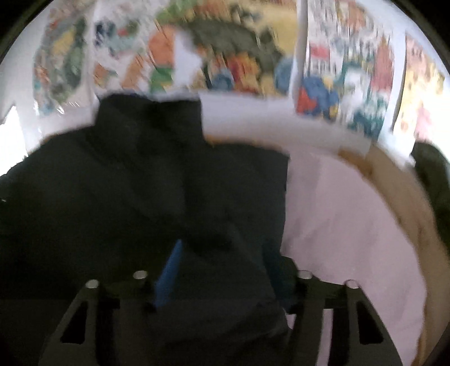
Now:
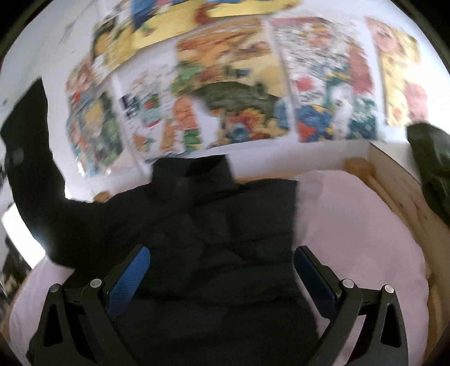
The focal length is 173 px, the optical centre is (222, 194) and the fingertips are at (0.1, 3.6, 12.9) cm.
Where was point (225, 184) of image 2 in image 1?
[190, 138]
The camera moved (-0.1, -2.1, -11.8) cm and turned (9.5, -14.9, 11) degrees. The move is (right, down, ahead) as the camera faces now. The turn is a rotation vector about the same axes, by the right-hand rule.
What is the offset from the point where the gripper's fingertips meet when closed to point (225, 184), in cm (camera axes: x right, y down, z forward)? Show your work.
In image 1: (190, 138)
Lens distortion: too large to triangulate
Estimated depth ≈ 38.9 cm
Right of the camera = (x − centre x) × depth / focal length = (225 − 222) × 38.9 / 173 = 0.7 cm
Down from the camera = (y − centre y) × depth / focal length = (184 − 194) × 38.9 / 173 = -2.2 cm
Offset = (right, down, depth) − fingertips = (0.7, -2.2, 38.9) − (0.1, 3.6, 12.9) = (0.6, -5.8, 26.0) cm
Is that point where the fingertips would close? no
